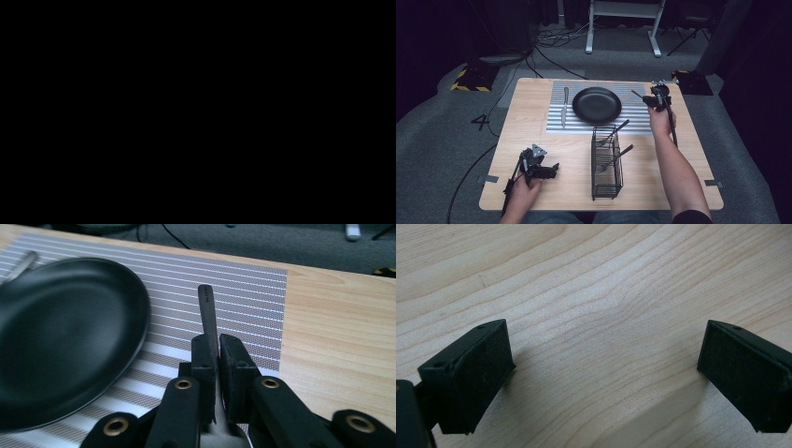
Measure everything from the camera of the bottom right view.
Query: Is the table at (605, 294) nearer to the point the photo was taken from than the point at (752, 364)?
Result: no
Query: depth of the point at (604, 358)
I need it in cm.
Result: 12.0 cm
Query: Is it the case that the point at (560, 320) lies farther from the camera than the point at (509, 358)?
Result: yes
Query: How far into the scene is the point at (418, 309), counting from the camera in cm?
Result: 12.1 cm
